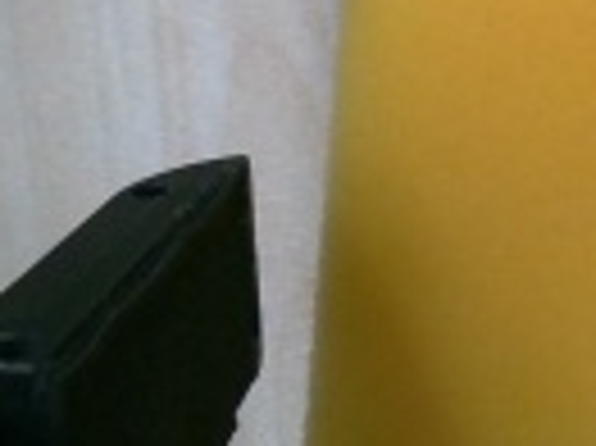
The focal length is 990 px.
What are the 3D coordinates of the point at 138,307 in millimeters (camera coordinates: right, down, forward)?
(-11, 6, 78)

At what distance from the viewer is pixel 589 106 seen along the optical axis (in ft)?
0.346

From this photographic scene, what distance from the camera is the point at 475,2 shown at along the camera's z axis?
0.363ft

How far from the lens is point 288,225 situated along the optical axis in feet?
0.494

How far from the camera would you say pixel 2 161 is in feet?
0.541

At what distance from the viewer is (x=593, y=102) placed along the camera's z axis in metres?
0.105

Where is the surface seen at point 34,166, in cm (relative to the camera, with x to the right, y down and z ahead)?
(-3.8, -0.9, 16.3)

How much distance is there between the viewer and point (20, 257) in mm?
162

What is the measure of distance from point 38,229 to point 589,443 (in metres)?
0.093

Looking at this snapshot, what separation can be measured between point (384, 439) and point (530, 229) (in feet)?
0.089

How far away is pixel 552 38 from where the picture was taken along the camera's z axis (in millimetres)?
108

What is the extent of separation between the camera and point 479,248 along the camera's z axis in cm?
10.8

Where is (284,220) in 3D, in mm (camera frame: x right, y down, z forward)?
(-1, -1, 151)

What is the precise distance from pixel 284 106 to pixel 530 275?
5.9 centimetres

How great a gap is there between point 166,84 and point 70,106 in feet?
0.050

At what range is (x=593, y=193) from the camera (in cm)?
10.5

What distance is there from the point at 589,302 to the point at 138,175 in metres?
0.078
